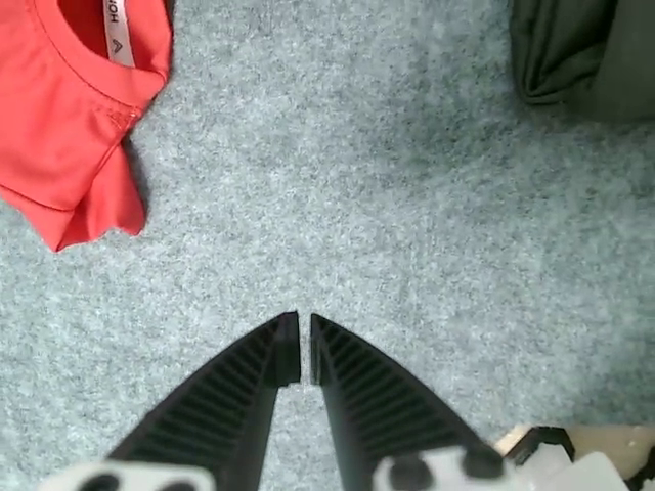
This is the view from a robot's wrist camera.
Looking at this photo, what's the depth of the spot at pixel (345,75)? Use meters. It's 0.185m away.
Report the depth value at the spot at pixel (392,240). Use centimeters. Looks like 19.9cm.
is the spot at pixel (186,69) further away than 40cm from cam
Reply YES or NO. NO
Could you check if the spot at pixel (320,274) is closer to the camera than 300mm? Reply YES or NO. YES
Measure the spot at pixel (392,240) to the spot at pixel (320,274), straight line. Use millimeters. It comes to 36mm.
